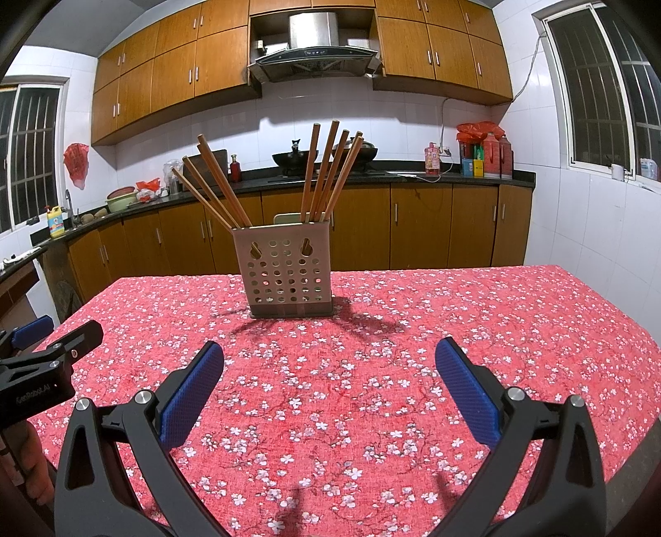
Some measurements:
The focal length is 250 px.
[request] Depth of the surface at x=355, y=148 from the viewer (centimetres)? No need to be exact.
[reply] About 26 centimetres.
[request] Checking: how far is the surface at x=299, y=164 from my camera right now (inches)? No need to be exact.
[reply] About 61 inches.
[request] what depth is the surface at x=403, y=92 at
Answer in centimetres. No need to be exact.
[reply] About 166 centimetres.
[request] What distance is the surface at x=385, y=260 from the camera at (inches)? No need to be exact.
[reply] About 63 inches.
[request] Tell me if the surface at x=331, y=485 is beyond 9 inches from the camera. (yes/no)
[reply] No.
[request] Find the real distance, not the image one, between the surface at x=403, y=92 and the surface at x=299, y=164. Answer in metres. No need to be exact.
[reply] About 1.11 metres.
